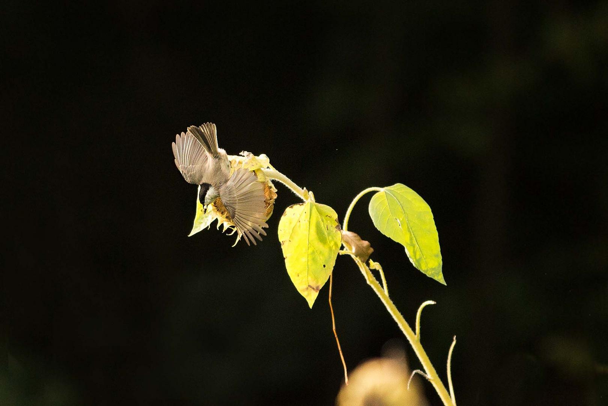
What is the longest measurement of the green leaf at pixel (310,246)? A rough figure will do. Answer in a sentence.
The maximum extent of the green leaf at pixel (310,246) is roughly 135 millimeters.

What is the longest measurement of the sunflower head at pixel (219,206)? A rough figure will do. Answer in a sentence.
The maximum extent of the sunflower head at pixel (219,206) is roughly 142 millimeters.

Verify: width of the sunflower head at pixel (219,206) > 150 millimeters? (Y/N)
N

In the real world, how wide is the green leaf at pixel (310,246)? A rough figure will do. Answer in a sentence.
Side to side, the width of the green leaf at pixel (310,246) is about 74 millimeters.

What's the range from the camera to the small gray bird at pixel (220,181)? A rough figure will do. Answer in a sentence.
From the viewpoint of this photo, the small gray bird at pixel (220,181) is 1188 millimeters away.

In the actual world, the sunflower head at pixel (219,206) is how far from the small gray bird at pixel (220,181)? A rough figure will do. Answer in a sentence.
The distance of the sunflower head at pixel (219,206) from the small gray bird at pixel (220,181) is about 53 millimeters.

